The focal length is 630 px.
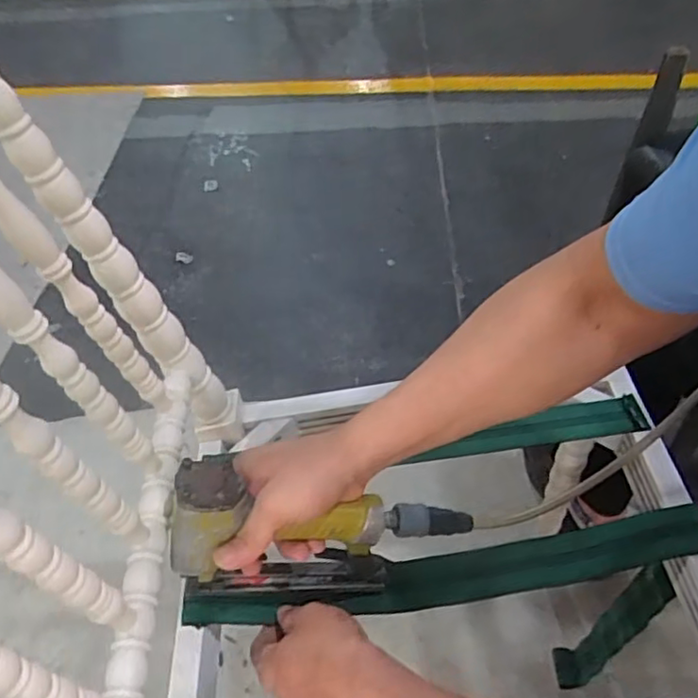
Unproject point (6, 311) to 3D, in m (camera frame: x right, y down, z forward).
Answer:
(-0.210, -0.023, 0.384)

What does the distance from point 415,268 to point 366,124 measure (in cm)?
74.9

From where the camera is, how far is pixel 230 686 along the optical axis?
89.4cm

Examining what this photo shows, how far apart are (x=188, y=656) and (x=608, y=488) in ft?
2.518

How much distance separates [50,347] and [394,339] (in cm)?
99.9

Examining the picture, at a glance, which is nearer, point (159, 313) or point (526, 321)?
point (526, 321)

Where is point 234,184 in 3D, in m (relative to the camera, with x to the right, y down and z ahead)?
(-0.347, -0.498, 1.895)

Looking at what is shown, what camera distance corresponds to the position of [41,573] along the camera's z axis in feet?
1.174

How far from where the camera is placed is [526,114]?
6.484 ft

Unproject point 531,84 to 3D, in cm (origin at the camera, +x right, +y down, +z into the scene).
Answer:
(61.0, -88.5, 209.5)

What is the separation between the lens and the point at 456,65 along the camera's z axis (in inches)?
103.78

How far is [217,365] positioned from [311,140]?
100.6 cm

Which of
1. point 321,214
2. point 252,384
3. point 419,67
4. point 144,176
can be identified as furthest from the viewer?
point 419,67

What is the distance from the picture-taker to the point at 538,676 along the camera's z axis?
0.884m

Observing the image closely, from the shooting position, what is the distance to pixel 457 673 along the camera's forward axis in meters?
0.885

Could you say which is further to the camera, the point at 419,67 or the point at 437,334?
the point at 419,67

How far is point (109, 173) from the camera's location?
199.3 centimetres

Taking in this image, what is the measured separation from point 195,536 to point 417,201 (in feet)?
4.610

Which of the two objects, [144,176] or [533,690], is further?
[144,176]

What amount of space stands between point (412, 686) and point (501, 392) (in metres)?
0.209

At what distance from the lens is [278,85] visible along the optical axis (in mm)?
2314

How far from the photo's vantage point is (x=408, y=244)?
5.276ft

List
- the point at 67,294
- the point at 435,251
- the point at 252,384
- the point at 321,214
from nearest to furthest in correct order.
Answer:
1. the point at 67,294
2. the point at 252,384
3. the point at 435,251
4. the point at 321,214
